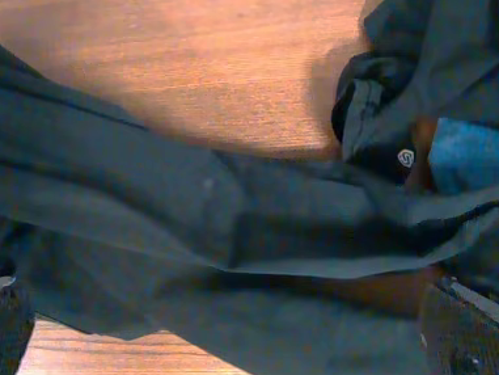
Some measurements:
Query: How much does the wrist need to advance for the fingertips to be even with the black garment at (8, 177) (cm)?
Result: 28.6 cm.
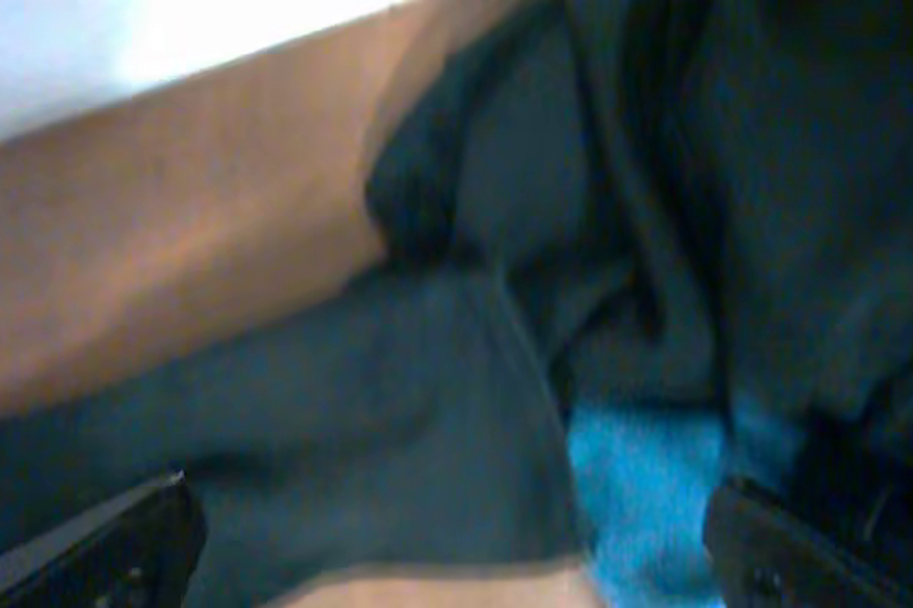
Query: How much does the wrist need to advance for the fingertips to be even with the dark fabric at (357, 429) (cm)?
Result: 12.3 cm.
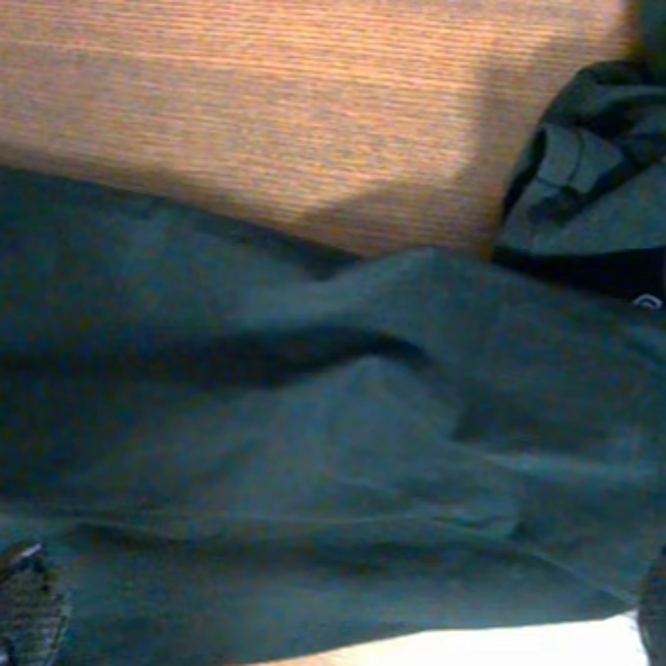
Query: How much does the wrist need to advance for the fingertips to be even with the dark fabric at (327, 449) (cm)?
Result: 20.1 cm.
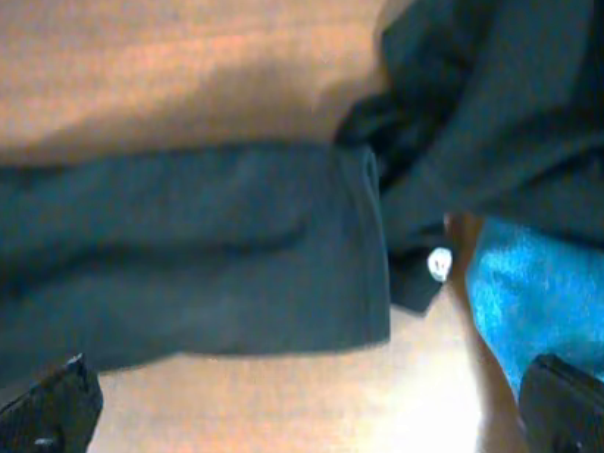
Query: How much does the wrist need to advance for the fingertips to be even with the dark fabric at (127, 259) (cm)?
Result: 17.3 cm.
